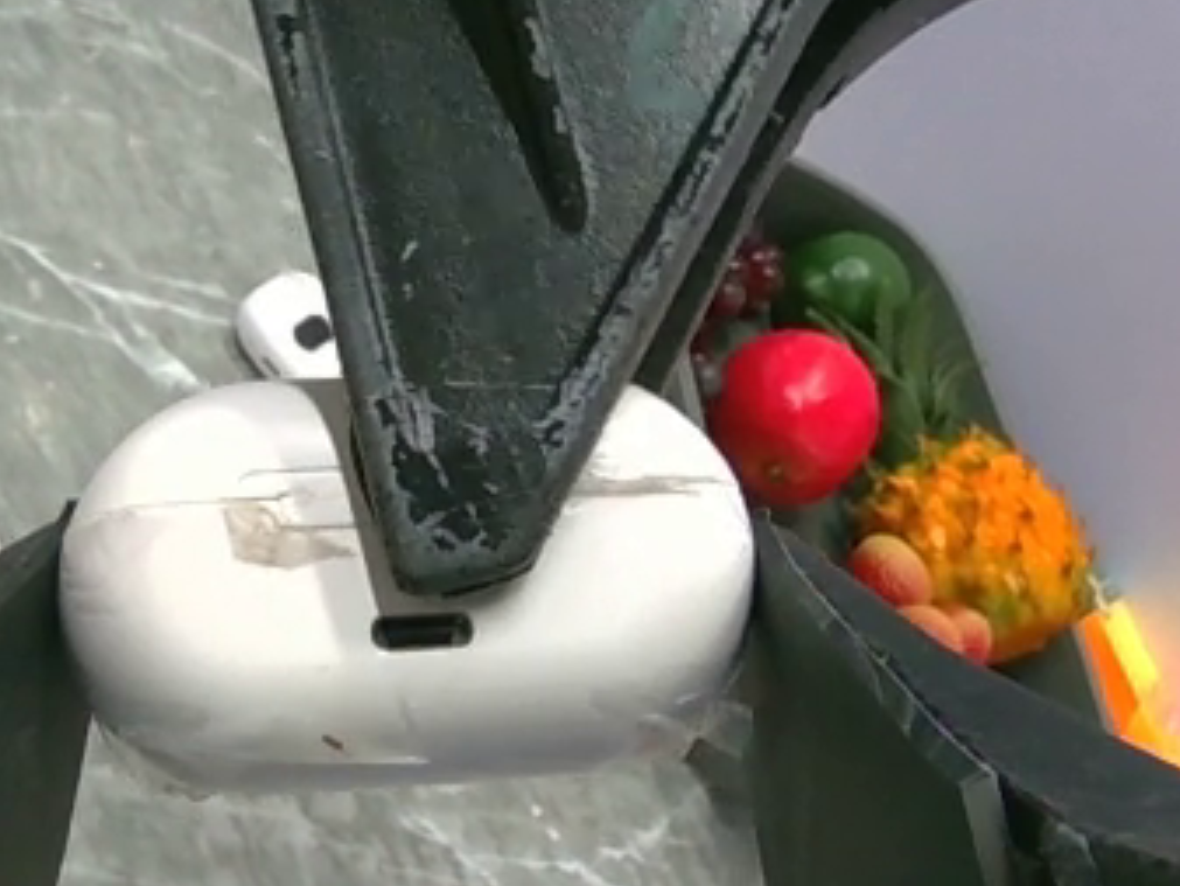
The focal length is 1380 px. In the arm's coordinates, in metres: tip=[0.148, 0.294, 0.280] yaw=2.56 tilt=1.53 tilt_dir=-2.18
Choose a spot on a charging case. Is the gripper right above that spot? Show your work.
Charging case: pixel (250, 653)
Where the gripper would land: (410, 562)
Gap right in the picture ~ -0.021 m
Gap up in the picture ~ -0.020 m
Picture right, in the arm's axes = (cos(yaw), sin(yaw)) = (cos(2.56), sin(2.56)) = (-0.836, 0.549)
Picture up, in the arm's axes = (-sin(yaw), cos(yaw)) = (-0.549, -0.836)
Move = gap right * picture right + gap up * picture up = -0.021 * (-0.836, 0.549) + (-0.020) * (-0.549, -0.836) = (0.029, 0.005) m
Goal = tip + move = (0.148, 0.294) + (0.029, 0.005) = (0.177, 0.299) m
Length of the move = sqrt(0.029**2 + 0.005**2) = 0.029 m
Lined up (within 0.02 m)? 0.029 >= 0.02, so no
